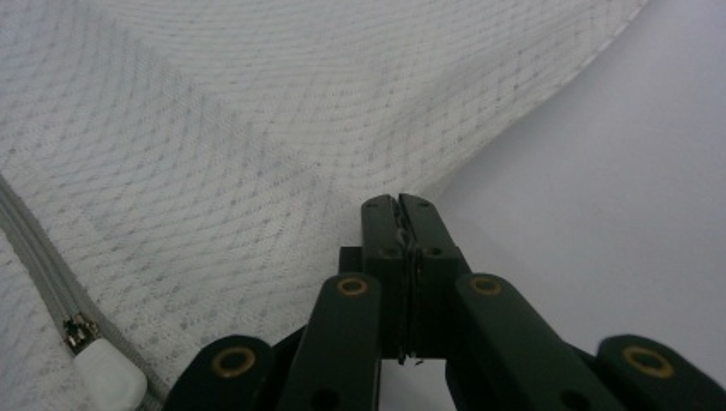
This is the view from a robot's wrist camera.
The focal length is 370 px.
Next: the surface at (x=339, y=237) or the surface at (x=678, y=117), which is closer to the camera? surface at (x=339, y=237)
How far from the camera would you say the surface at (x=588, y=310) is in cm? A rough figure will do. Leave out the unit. 12
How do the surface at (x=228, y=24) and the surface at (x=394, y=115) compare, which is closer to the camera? surface at (x=394, y=115)
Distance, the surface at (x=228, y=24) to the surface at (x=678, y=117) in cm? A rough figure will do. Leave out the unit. 21
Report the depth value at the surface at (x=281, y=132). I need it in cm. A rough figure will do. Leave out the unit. 14
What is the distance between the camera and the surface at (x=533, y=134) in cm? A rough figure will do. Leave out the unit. 15
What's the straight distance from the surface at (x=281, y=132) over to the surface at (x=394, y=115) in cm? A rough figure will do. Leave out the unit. 4
